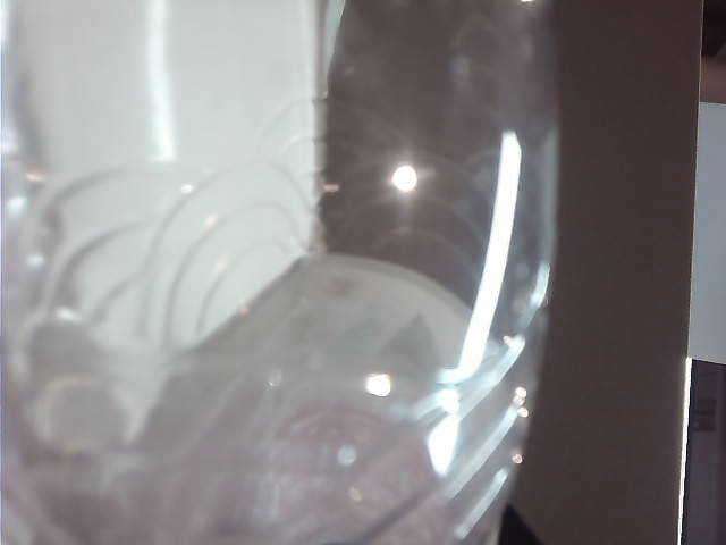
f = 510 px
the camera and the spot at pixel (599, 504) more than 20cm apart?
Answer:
yes
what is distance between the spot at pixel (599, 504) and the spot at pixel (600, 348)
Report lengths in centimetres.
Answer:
~10.5cm
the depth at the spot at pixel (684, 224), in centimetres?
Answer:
~39.1cm
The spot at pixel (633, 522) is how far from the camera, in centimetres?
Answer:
~34.2cm
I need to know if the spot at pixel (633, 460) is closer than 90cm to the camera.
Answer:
yes
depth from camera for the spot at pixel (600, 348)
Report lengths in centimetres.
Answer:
~37.5cm
